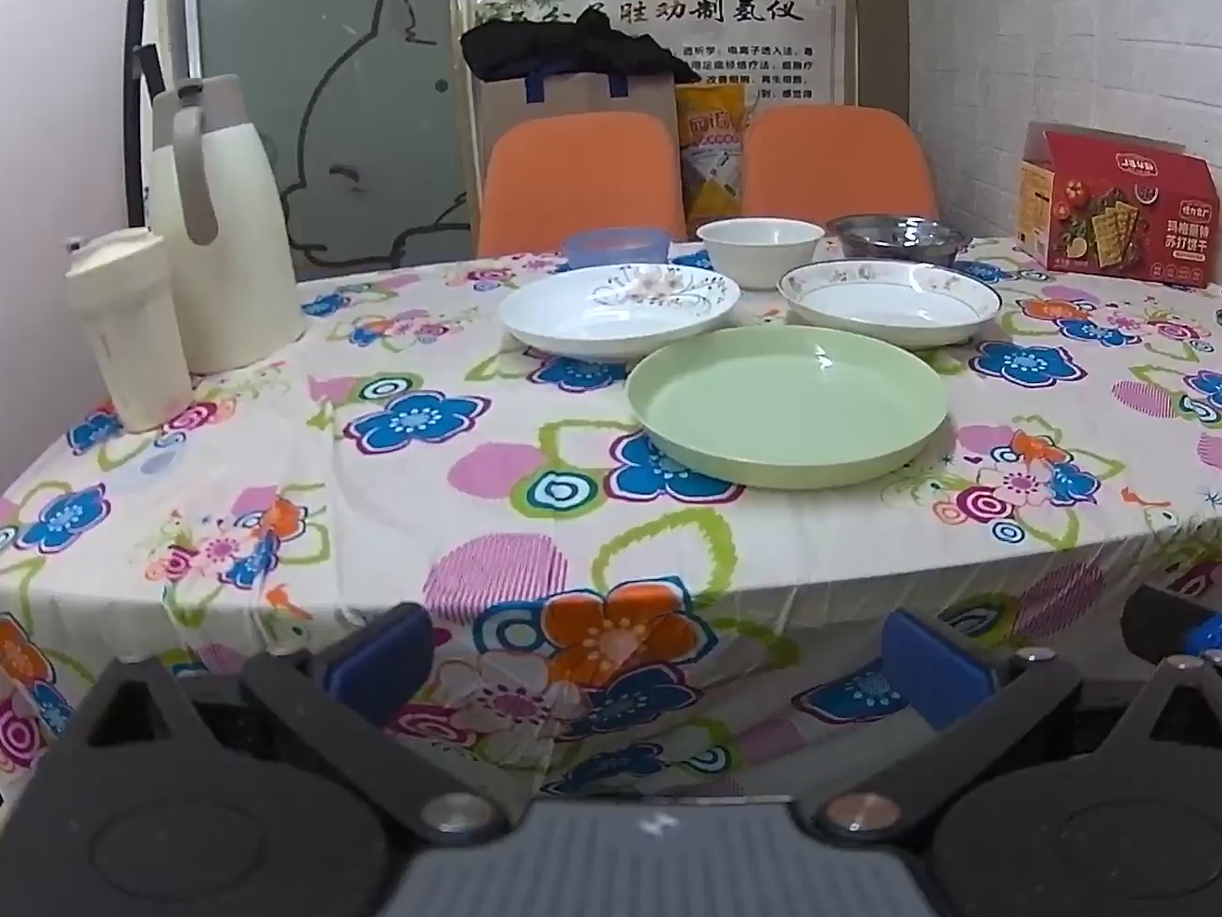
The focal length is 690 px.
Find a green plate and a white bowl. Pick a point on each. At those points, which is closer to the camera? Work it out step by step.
Green plate: at (786, 405), depth ≈ 40.7 cm
White bowl: at (758, 249), depth ≈ 57.2 cm
Depths: 40.7 < 57.2
Answer: green plate
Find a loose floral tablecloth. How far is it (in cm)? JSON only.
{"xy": [477, 495], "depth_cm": 33.8}
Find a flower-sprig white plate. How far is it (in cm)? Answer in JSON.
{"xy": [620, 309], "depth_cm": 56.5}
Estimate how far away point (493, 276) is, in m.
0.703
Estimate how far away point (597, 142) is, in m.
1.134
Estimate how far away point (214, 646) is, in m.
0.267
